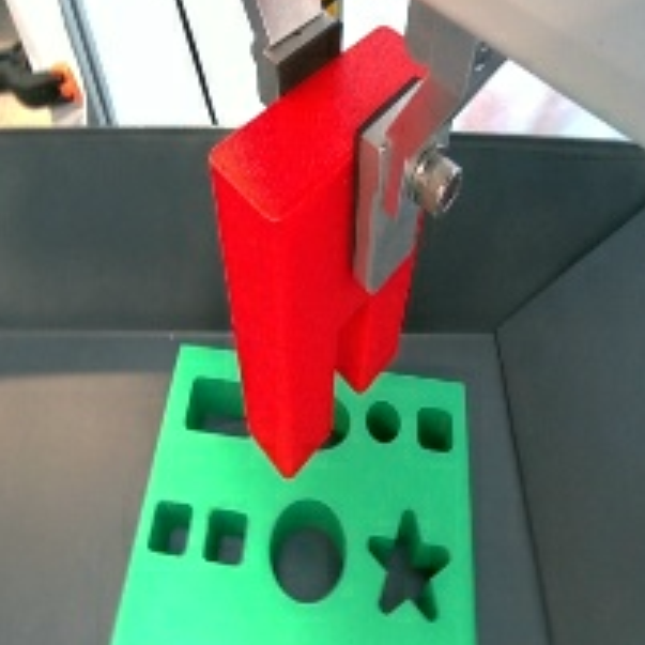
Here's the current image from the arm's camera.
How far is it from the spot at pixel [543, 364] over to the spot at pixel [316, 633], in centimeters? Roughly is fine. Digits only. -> 25
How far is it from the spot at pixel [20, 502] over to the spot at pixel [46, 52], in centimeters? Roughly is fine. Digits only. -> 27
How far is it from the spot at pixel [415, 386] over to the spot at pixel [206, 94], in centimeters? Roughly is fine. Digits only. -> 25
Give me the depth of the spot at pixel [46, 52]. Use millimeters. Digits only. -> 379
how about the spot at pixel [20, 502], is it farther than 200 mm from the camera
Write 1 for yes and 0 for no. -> 1
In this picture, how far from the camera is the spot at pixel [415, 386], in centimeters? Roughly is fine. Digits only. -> 40
